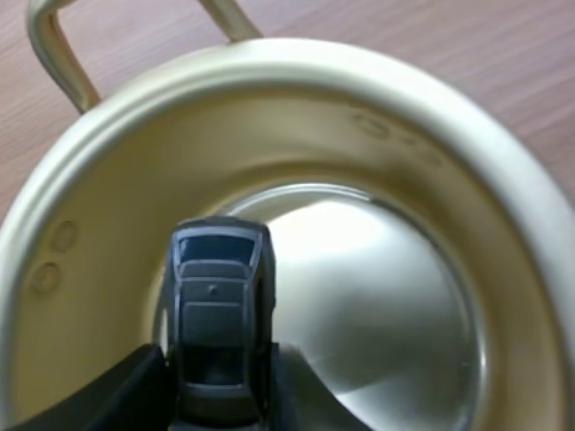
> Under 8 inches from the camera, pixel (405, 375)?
Yep.
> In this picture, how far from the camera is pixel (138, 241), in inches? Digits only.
6.9
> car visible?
Yep.
